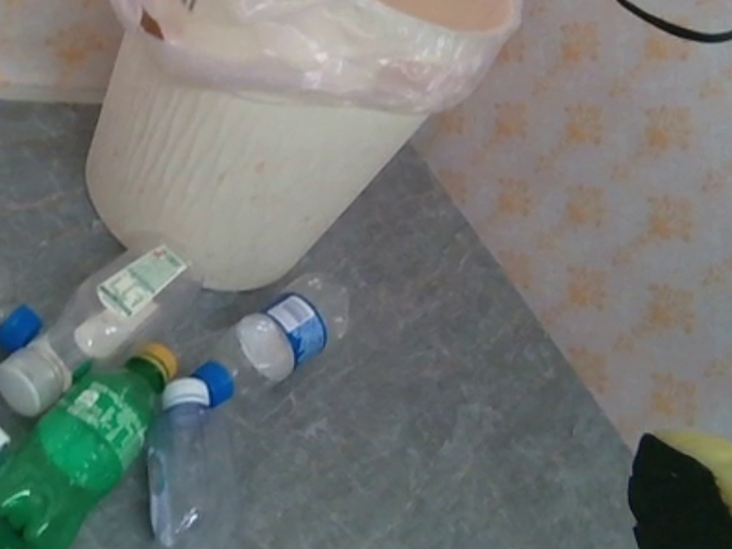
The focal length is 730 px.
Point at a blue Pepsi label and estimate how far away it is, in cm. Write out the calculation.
Location: (292, 311)
Opposite edges: (282, 297), (317, 354)
Apparent size = sqrt((317 - 282)^2 + (354 - 297)^2) = 67 px
Physical size: about 5.2 cm
Distance from the camera = focal length * physical size / apparent size = 730 * 5.2 / 67 = 56.7 cm
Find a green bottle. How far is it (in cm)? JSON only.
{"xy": [30, 505], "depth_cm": 38.7}
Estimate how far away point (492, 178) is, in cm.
93.0
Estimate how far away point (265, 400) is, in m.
0.570
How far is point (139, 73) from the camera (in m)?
0.525
